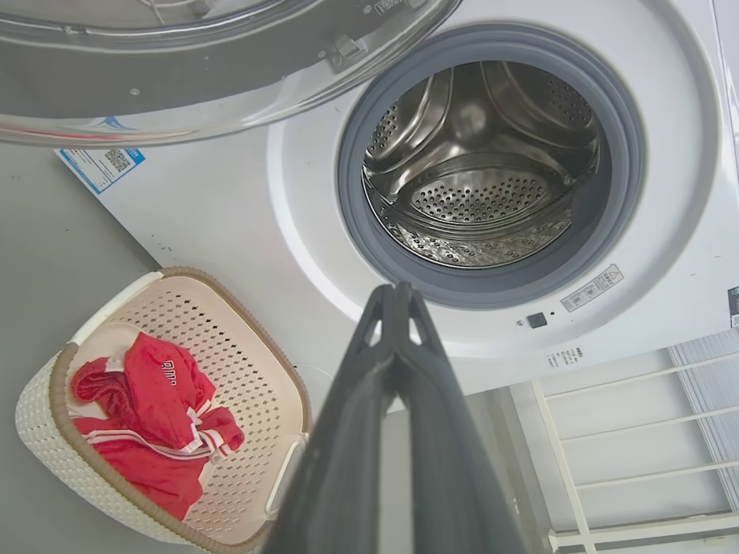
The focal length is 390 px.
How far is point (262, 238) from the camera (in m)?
0.512
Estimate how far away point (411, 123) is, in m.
0.776
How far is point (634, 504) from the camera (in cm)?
156.2
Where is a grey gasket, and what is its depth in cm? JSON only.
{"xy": [491, 284], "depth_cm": 54.1}
